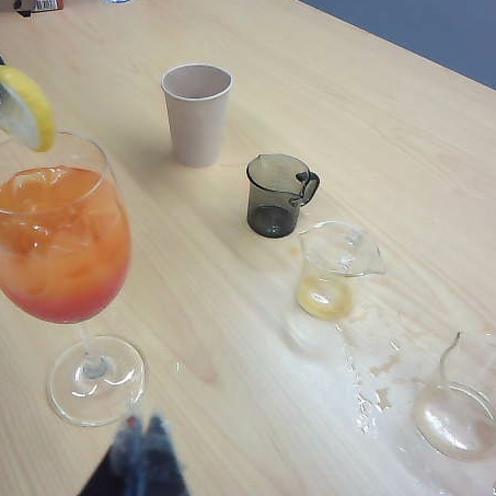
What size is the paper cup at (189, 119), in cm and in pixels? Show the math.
Real size ≈ 11.0 cm
Edges: (182, 163), (200, 63)
Size in pixels = sqrt((200 - 182)^2 + (163 - 63)^2) = 102 px
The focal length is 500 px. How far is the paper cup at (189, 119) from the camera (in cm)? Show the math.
Depth = focal length * real size / size in pixels = 500 * 11.0 / 102 = 53.9 cm
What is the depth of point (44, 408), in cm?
36.3
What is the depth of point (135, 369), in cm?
38.4
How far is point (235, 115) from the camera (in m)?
0.64
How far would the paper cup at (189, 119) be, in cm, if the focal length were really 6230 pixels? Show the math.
Depth = focal length * real size / size in pixels = 6230 * 11.0 / 102 = 671.9 cm
